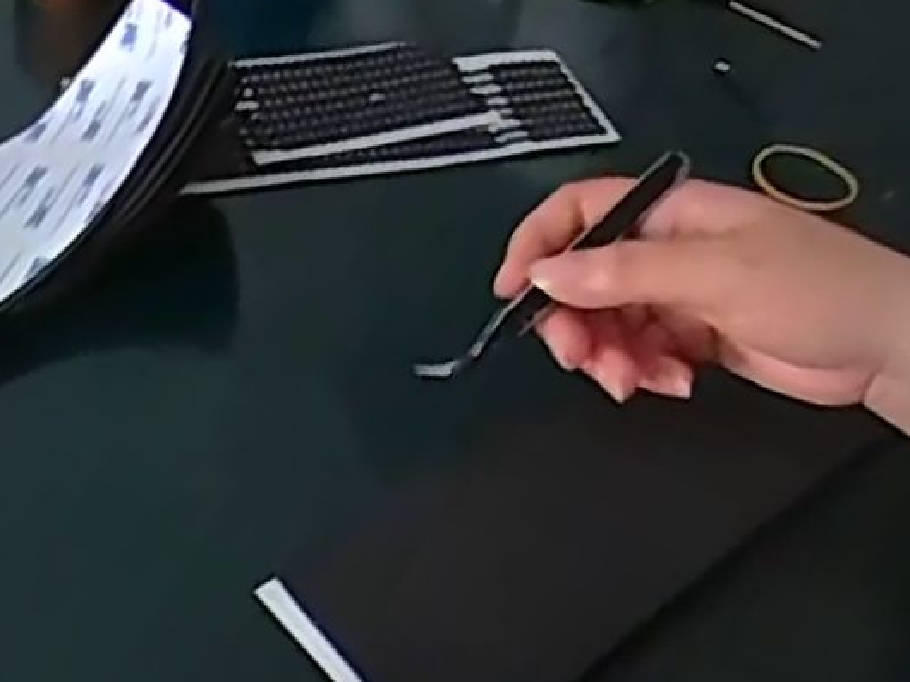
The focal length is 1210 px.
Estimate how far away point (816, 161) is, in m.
0.598
